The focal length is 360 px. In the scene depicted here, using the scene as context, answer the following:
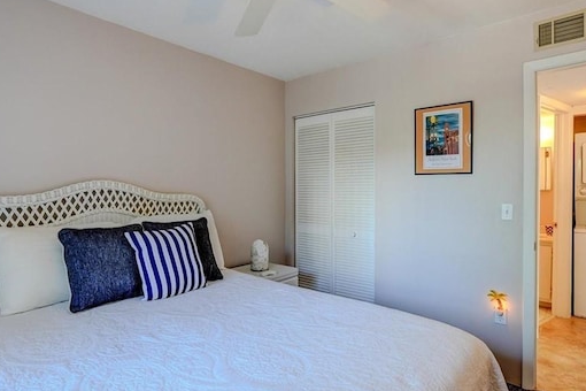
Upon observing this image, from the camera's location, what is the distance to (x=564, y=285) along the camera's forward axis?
384 centimetres

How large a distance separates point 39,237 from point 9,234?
0.13m

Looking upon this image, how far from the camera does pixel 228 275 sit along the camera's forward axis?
99.1 inches

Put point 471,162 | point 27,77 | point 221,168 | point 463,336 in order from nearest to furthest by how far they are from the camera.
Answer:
point 463,336, point 27,77, point 471,162, point 221,168

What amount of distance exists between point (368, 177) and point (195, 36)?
5.85ft

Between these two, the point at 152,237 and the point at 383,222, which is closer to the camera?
the point at 152,237

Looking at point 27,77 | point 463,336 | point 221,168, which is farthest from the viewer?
point 221,168

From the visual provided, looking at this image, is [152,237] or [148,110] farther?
[148,110]

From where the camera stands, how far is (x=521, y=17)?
2.38m

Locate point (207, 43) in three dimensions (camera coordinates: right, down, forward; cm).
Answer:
(-66, -116, 275)

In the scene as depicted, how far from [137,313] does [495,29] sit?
2.82 metres

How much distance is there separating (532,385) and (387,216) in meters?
1.46

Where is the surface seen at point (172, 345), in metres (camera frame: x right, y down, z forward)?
(-0.47, 0.59, 1.40)

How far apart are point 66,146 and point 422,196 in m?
2.51

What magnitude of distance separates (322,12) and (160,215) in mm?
1742

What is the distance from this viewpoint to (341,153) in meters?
3.38

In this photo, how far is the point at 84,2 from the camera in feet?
7.03

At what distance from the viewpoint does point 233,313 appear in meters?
1.77

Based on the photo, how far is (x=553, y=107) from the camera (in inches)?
146

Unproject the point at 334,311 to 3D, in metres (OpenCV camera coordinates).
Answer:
(0.20, 0.57, 1.79)

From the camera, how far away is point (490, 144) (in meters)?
2.54

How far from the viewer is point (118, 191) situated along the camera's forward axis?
242 cm

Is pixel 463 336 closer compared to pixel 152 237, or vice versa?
pixel 463 336
